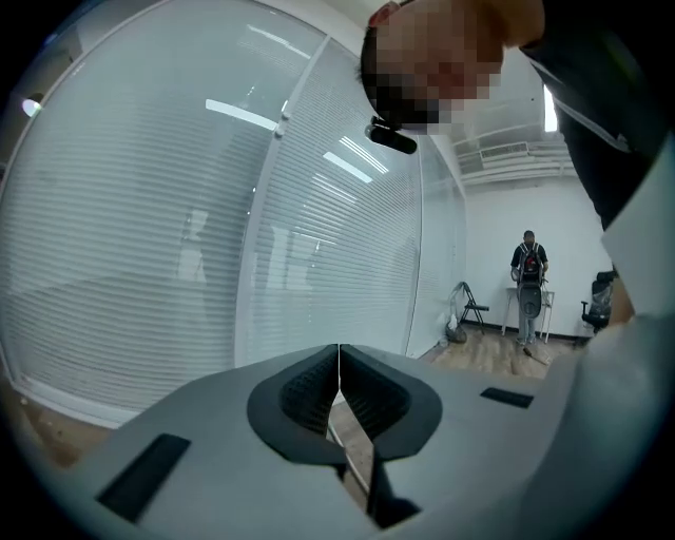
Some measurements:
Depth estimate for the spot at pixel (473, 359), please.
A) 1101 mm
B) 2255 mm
A
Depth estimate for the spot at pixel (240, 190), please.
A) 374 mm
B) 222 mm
A
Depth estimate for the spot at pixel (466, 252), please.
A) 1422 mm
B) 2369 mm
B
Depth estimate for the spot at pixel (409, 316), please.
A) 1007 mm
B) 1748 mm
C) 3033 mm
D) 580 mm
A
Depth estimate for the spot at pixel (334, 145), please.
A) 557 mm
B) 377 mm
A
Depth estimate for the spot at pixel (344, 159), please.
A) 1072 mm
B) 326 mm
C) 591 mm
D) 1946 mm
C
